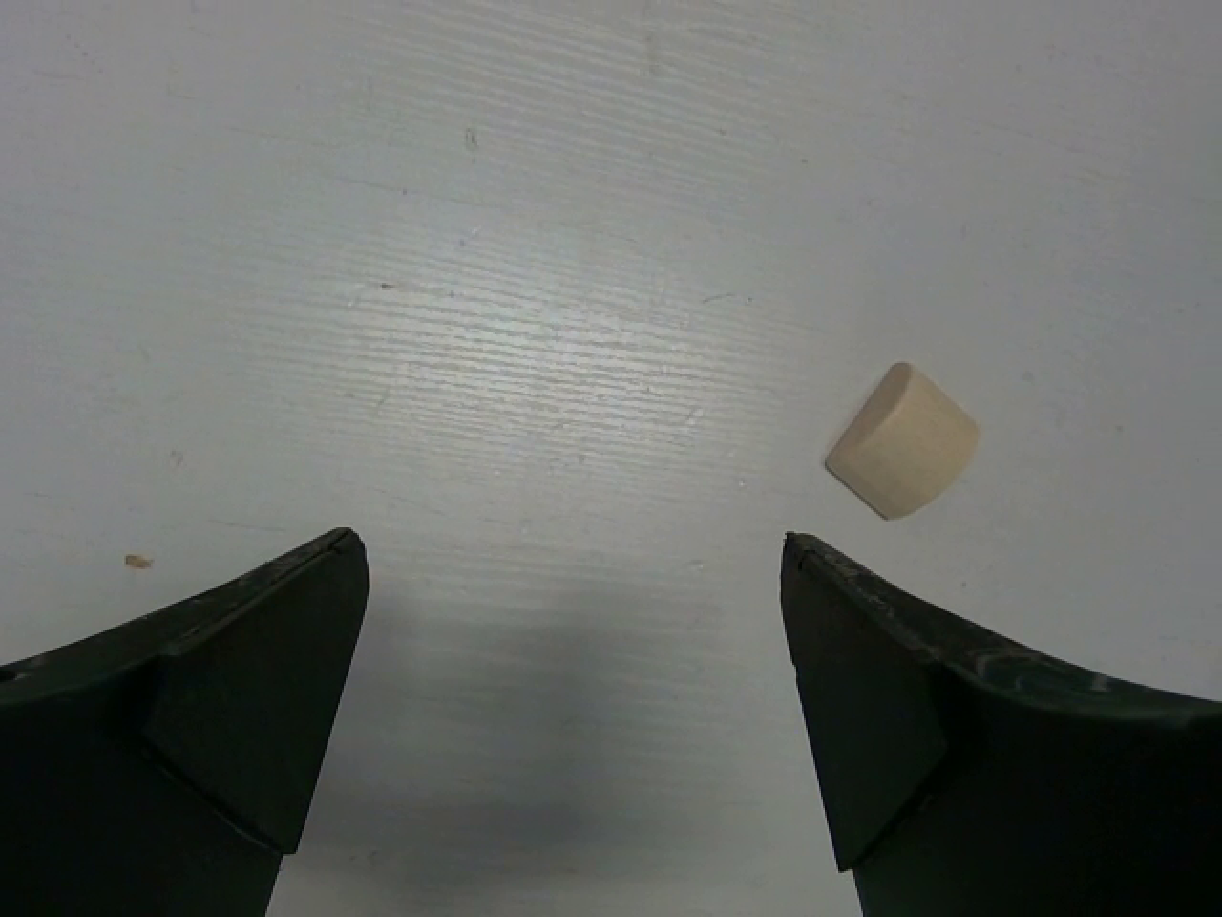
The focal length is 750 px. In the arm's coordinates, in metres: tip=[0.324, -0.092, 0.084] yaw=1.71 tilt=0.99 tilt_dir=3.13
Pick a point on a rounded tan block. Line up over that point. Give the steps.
Rounded tan block: pixel (902, 440)
Where the gripper would land: (524, 545)
Gap right in the image ~ 0.110 m
Gap up in the image ~ 0.032 m
Image right, in the arm's axes = (cos(yaw), sin(yaw)) = (cos(1.71), sin(1.71)) = (-0.139, 0.990)
Image up, in the arm's axes = (-sin(yaw), cos(yaw)) = (-0.990, -0.139)
Move = gap right * image right + gap up * image up = 0.110 * (-0.139, 0.990) + 0.032 * (-0.990, -0.139) = (-0.047, 0.104) m
Goal = tip + move = (0.324, -0.092) + (-0.047, 0.104) = (0.277, 0.012) m
Length of the move = sqrt((-0.047)**2 + 0.104**2) = 0.114 m
Lined up before the move (within 0.02 m)? 0.114 >= 0.02, so no
